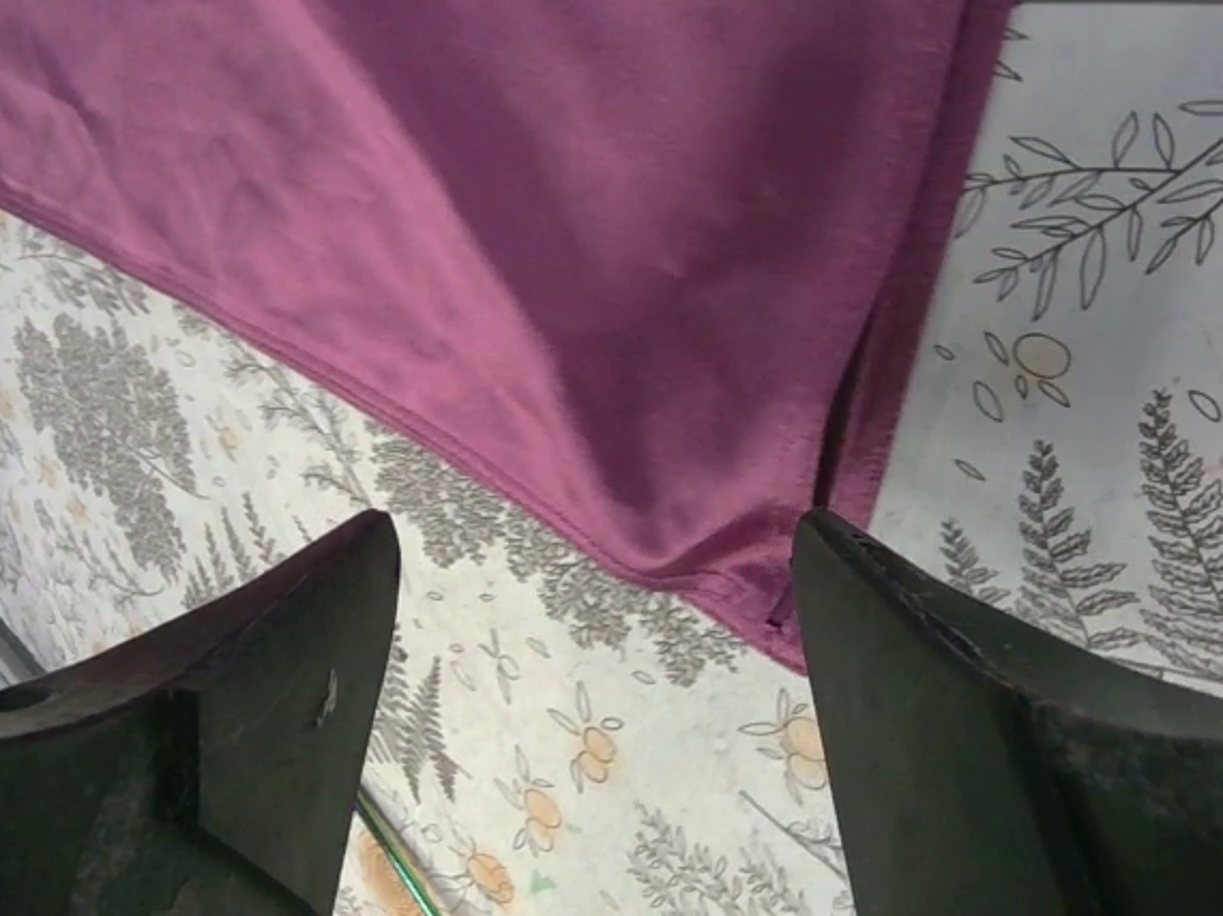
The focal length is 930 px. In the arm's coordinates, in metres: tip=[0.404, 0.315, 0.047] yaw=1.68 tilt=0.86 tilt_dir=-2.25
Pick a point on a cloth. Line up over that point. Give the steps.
Cloth: at (511, 138)
Going straight down, the gripper lands at: (725, 459)
Gap right in the image ≈ -0.054 m
Gap up in the image ≈ 0.058 m
Image right, in the arm's axes = (cos(yaw), sin(yaw)) = (cos(1.68), sin(1.68)) = (-0.109, 0.994)
Image up, in the arm's axes = (-sin(yaw), cos(yaw)) = (-0.994, -0.109)
Move = gap right * image right + gap up * image up = -0.054 * (-0.109, 0.994) + 0.058 * (-0.994, -0.109) = (-0.052, -0.060) m
Target = tip + move = (0.404, 0.315) + (-0.052, -0.060) = (0.352, 0.255) m
Distance to move = sqrt((-0.052)^2 + (-0.060)^2) = 0.079 m
Lined up already (within 0.02 m)? 0.079 >= 0.02, so no
